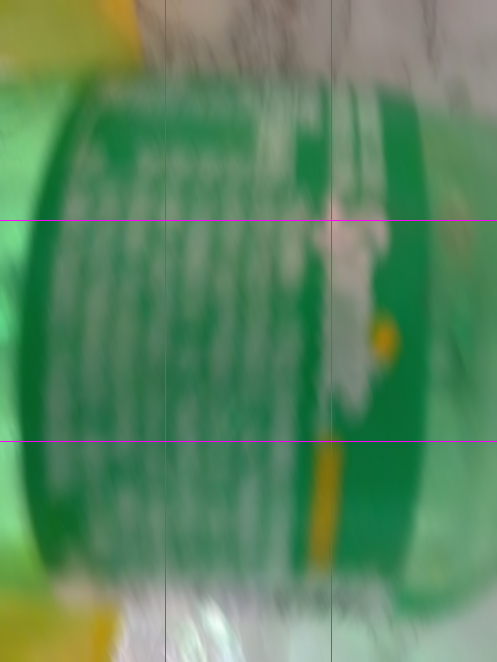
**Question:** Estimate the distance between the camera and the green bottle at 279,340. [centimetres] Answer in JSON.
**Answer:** {"value_cm": 6.0}

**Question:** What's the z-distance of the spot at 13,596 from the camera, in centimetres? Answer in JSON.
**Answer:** {"value_cm": 7.8}

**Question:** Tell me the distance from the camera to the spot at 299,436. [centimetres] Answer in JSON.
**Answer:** {"value_cm": 6.1}

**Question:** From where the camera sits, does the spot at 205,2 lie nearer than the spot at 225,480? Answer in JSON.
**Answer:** {"value": false}

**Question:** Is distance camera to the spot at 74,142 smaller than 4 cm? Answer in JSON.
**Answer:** {"value": false}

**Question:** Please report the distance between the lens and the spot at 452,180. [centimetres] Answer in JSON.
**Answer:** {"value_cm": 6.6}

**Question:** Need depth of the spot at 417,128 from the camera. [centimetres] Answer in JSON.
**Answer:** {"value_cm": 7.0}

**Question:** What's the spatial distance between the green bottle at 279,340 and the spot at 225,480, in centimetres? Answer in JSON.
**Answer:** {"value_cm": 1.5}

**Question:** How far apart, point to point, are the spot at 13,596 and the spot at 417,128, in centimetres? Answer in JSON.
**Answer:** {"value_cm": 7.4}

